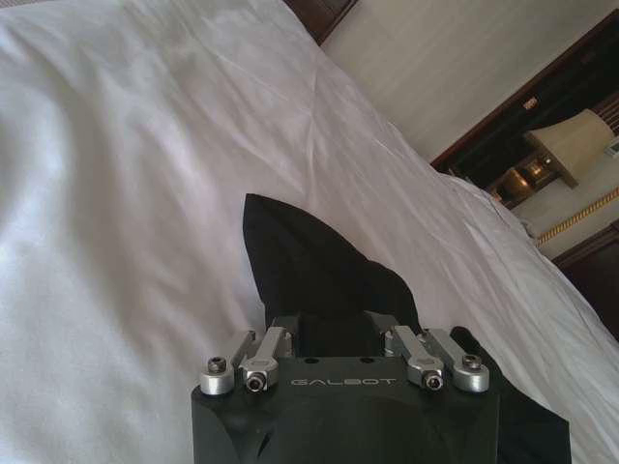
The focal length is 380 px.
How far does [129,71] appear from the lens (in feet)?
1.093

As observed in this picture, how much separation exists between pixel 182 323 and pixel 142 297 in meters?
0.026

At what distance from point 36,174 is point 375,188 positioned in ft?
1.743

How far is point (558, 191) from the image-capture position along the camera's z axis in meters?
2.373

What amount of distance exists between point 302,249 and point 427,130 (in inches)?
136.29

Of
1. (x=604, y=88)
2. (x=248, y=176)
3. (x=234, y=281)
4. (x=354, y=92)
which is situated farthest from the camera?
(x=604, y=88)

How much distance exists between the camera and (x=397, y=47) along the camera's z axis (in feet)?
10.020

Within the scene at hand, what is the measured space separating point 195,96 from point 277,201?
0.499ft

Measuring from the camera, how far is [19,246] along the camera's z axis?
0.577 ft

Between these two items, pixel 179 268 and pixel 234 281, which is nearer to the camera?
pixel 179 268

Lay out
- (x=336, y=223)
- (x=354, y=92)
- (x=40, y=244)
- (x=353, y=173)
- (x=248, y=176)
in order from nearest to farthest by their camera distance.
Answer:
1. (x=40, y=244)
2. (x=248, y=176)
3. (x=336, y=223)
4. (x=353, y=173)
5. (x=354, y=92)

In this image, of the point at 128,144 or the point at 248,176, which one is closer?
the point at 128,144

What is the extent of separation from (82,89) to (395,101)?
3.340 m

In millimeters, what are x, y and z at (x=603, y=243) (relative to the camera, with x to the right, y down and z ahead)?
(1489, 27, 1933)

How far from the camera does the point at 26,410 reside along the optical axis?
0.143m

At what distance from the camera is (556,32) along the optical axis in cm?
299.6

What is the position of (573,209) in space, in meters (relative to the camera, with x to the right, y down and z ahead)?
(1.540, -0.168, 2.230)

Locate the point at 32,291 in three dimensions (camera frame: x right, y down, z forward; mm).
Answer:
(-123, 24, 167)

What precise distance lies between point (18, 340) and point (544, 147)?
8.368ft

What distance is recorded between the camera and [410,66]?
3.140 metres

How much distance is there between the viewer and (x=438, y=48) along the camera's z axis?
120.53 inches

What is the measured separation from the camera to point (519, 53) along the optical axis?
3.085 meters

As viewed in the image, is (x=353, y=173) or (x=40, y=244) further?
(x=353, y=173)
